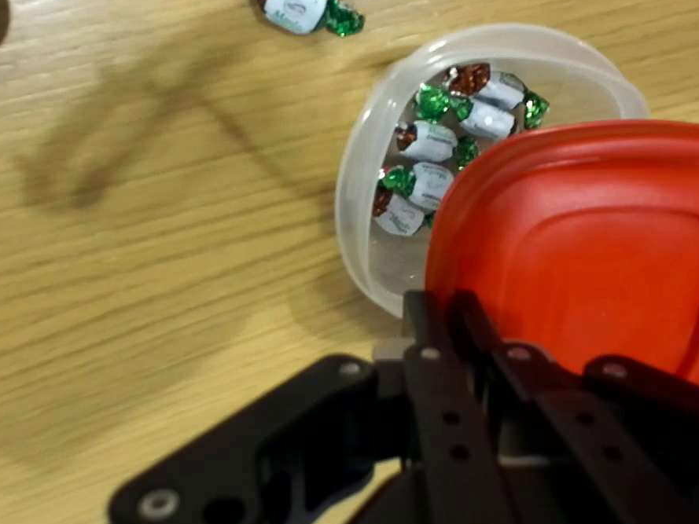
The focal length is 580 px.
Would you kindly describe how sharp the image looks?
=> Somewhat soft and slightly blurry.
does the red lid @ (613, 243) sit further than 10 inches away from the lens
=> nope
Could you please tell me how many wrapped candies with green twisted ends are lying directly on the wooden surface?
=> There is one wrapped candy lying directly on the wooden surface.
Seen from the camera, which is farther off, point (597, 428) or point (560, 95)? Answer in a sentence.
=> In terms of distance to the camera, between point (597, 428) and point (560, 95) the larger belongs to point (560, 95).
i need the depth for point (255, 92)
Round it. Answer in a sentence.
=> Along the camera's viewing axis, point (255, 92) is 10 inches out.
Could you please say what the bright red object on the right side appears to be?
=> It appears to be a red plastic lid.
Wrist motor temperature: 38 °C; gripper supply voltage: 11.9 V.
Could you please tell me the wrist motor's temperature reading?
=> The wrist motor temperature reads 38 °C.
